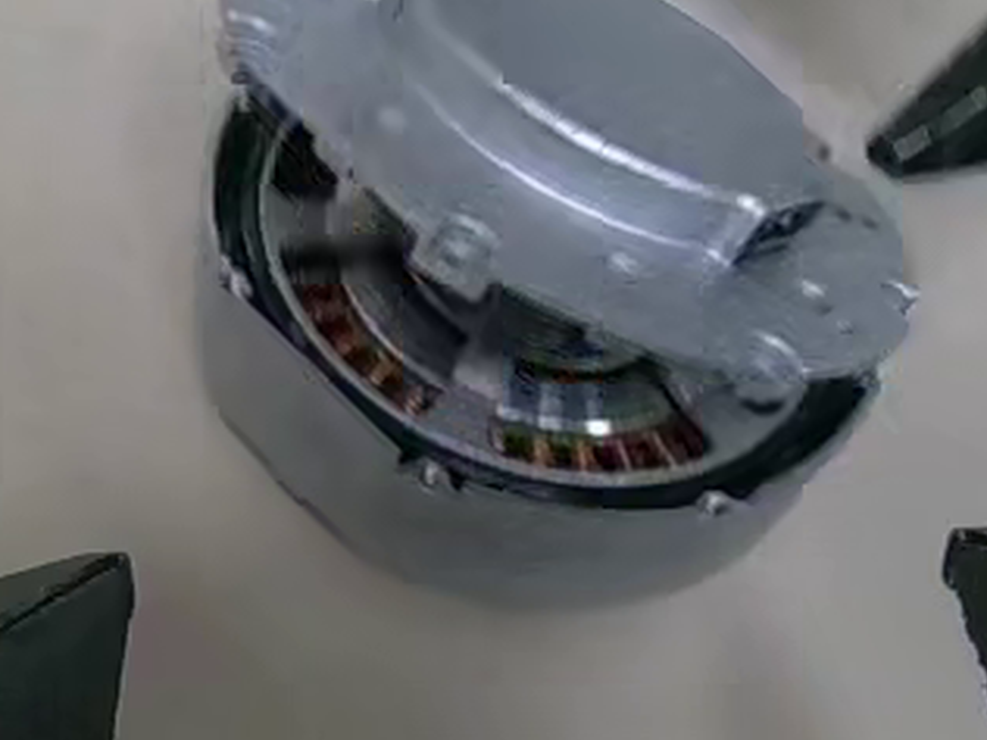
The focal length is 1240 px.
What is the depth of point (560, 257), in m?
0.12
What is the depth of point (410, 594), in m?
0.15
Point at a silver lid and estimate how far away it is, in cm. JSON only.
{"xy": [573, 151], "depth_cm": 12.6}
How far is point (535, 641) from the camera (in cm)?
15.2
